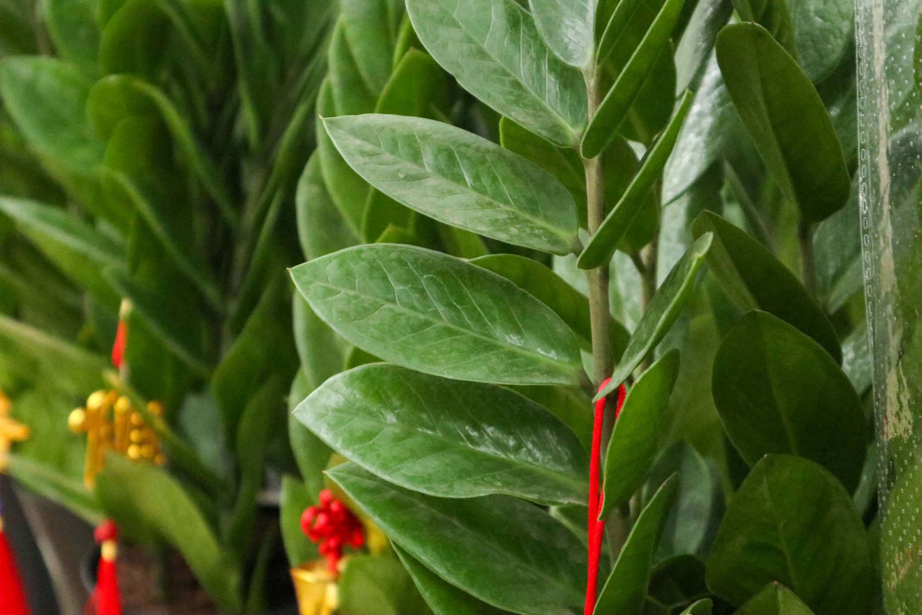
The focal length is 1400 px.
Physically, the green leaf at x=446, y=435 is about 3.0 inches in length.
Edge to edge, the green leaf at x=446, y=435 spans 1.2 inches.
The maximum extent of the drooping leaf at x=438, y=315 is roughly 3.0 inches.
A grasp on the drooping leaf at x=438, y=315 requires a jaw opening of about 1.2 inches.
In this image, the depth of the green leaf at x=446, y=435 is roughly 14.1 inches.
